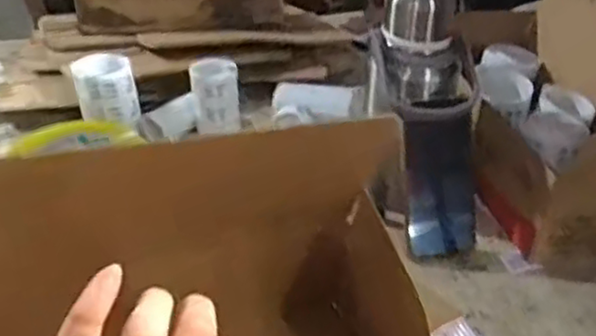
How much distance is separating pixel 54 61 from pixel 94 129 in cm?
34.1

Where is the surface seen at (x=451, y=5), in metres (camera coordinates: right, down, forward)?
(0.202, -0.214, 0.911)

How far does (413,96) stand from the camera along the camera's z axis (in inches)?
28.60

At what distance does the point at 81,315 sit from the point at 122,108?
1.935 ft

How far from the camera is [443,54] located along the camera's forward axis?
0.725 m

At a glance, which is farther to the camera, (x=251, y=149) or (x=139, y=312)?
(x=251, y=149)

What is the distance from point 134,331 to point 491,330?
45.3 cm

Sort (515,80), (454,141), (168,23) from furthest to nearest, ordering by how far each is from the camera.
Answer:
(168,23), (515,80), (454,141)

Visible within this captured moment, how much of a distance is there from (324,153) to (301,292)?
0.364 ft

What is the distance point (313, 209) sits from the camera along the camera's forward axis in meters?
0.507

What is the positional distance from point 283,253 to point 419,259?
0.755 ft

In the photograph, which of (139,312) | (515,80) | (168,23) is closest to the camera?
(139,312)

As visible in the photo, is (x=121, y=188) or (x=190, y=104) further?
(x=190, y=104)

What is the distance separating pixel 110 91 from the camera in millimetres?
842

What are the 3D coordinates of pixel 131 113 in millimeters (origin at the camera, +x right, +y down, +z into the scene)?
(-195, -64, 861)

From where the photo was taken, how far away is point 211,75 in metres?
0.847

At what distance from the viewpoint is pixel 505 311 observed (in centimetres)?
67.0

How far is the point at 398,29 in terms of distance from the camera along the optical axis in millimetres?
693

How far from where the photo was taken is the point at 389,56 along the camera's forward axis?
0.707 metres

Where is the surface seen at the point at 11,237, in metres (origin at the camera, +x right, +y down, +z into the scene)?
(-0.172, 0.042, 0.446)

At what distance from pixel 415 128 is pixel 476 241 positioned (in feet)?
0.472

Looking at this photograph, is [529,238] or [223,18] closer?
[529,238]

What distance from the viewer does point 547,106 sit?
795mm
